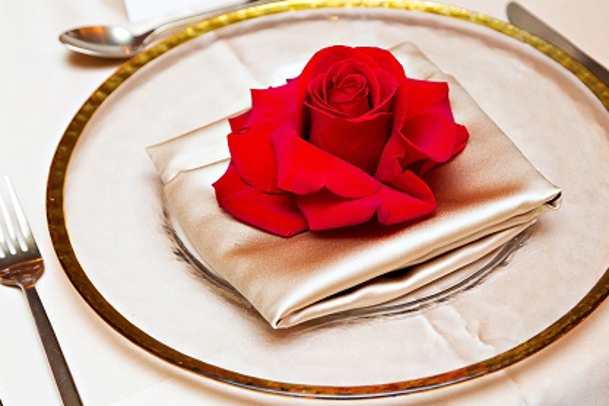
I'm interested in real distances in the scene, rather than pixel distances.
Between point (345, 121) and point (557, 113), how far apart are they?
0.66ft

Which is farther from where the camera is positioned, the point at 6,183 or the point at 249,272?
the point at 6,183

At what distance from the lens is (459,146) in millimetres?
675

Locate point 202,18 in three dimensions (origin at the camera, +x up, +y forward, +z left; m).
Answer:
(0.16, 0.91, 0.09)

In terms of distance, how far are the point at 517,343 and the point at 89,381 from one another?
0.26 m

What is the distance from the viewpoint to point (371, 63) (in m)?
0.64

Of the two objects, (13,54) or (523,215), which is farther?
(13,54)

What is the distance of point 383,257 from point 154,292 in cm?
14

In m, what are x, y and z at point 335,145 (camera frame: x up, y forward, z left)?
(0.03, 0.63, -0.02)

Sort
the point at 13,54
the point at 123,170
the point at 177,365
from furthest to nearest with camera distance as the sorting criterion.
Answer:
the point at 13,54, the point at 123,170, the point at 177,365

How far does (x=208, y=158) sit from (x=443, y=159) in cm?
16

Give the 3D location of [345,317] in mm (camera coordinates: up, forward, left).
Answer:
(-67, 627, -24)

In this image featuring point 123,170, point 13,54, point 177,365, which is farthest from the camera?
point 13,54

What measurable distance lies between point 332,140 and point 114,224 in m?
0.16

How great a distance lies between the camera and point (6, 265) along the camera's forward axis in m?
0.71

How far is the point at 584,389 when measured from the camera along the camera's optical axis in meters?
0.63

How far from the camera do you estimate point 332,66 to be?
632 mm

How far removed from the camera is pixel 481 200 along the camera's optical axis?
65 cm

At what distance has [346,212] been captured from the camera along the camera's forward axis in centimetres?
62

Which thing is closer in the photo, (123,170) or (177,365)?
(177,365)

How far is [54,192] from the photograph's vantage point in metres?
0.70

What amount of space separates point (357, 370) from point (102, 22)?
47cm

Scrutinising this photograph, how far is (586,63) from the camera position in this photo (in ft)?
2.67
